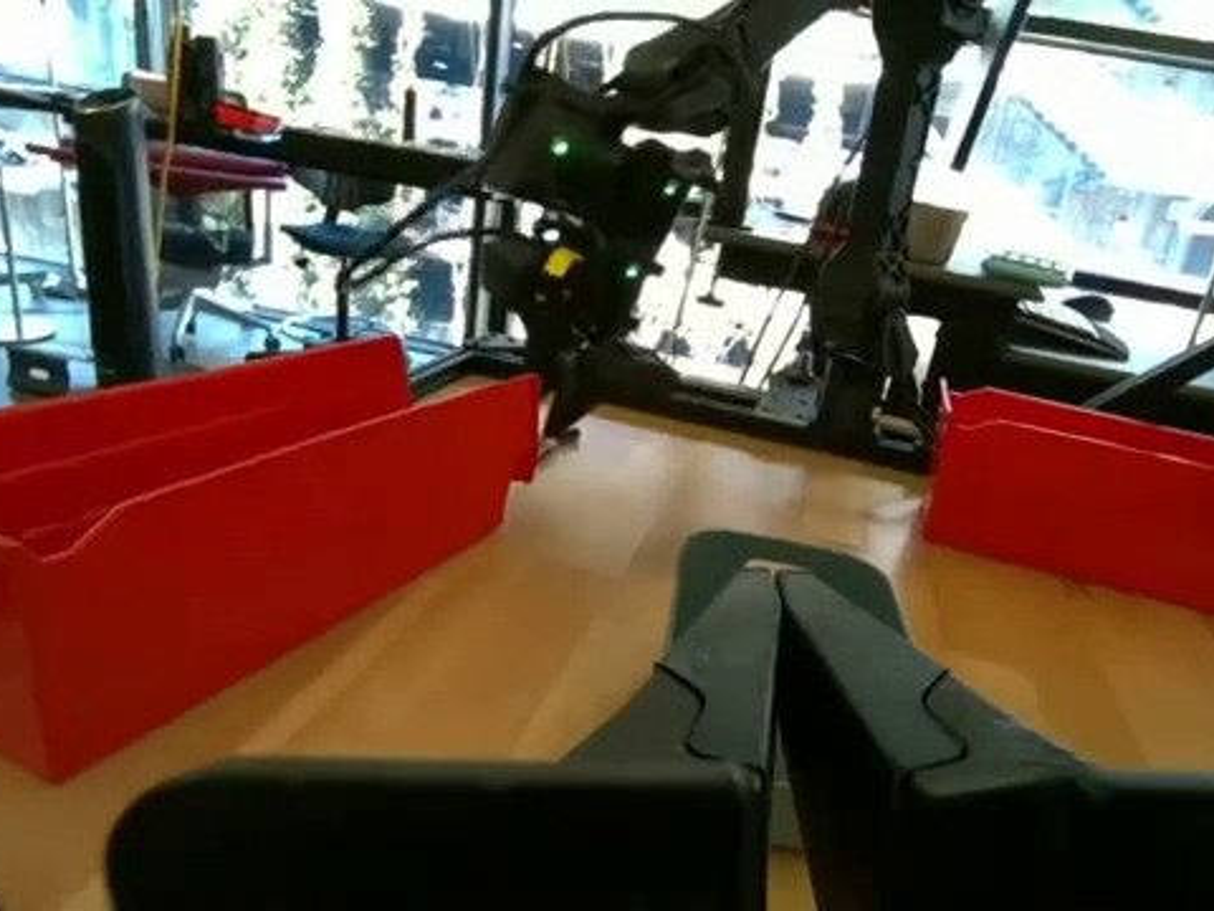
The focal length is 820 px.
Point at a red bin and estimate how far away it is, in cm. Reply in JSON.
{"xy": [122, 535], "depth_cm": 27.9}
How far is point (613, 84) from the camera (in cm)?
50.8
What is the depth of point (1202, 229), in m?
2.942
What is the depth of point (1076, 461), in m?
0.562
